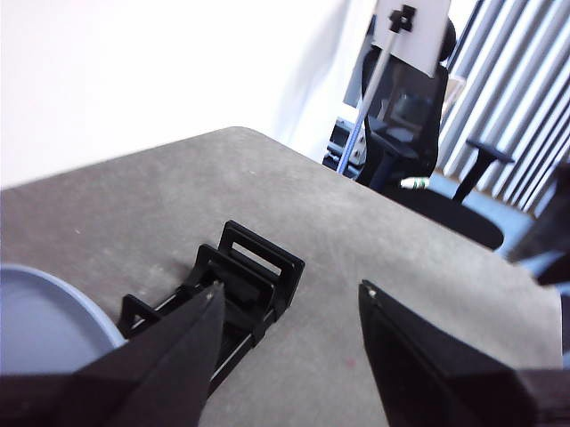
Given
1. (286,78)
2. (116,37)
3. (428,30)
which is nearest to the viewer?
(116,37)

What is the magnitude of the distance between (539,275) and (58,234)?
54.1 centimetres

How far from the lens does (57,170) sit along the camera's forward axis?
25.29 inches

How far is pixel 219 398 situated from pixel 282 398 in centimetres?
6.6

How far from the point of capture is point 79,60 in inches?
22.99

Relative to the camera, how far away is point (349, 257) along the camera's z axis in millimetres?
669

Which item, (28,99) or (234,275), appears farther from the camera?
(28,99)

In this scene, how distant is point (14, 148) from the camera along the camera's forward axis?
1.851ft

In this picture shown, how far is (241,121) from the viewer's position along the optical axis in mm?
1039

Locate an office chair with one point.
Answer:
(418, 115)

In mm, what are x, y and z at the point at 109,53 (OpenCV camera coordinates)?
(-277, -245, 620)

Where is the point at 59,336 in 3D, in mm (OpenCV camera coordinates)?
(-158, 83, 276)

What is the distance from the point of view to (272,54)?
1.01m

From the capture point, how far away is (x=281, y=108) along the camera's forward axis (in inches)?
47.01

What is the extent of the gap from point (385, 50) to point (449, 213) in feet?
2.56

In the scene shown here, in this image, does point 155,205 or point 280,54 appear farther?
point 280,54

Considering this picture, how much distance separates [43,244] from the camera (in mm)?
512

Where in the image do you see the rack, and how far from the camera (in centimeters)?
(255, 272), 51.0 centimeters

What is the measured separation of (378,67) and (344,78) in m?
0.36
